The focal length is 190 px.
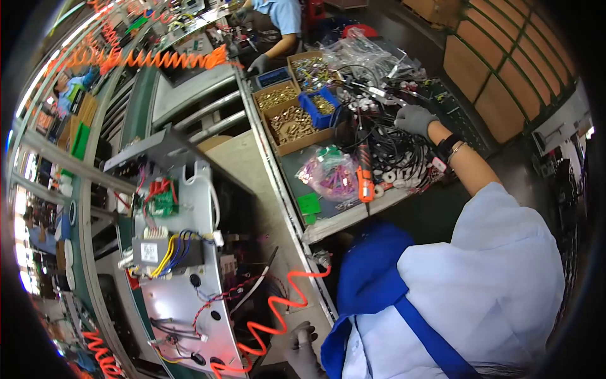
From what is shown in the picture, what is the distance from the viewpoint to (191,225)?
35.4 cm

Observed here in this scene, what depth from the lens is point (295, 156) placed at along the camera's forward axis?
2.224 feet

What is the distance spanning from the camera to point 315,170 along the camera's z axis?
0.627 m

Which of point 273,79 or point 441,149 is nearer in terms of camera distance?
point 441,149

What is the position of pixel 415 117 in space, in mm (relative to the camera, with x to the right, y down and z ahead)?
(259, -150, 376)

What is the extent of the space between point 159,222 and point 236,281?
244 mm

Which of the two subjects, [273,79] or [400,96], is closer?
[400,96]

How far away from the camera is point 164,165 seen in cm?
38.5

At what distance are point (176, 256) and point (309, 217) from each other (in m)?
0.419

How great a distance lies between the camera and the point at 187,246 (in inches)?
10.39

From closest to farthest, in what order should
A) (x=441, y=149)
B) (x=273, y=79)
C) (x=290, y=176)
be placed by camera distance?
(x=441, y=149) → (x=290, y=176) → (x=273, y=79)

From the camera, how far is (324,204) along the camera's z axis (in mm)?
609

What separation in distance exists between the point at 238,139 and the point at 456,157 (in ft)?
2.476

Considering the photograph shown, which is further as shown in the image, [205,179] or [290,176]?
[290,176]

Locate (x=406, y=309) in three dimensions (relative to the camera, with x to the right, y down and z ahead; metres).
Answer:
(0.114, 0.139, 0.157)

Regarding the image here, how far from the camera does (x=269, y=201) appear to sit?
657 mm

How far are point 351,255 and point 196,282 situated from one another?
45.1 cm

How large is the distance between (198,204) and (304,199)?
1.154ft

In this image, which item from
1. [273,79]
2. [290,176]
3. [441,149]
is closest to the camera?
[441,149]

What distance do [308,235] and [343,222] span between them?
0.117 meters

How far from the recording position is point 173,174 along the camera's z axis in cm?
38.6

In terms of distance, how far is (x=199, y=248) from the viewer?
32.9 cm

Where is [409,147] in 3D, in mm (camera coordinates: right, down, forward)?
(362, -119, 582)
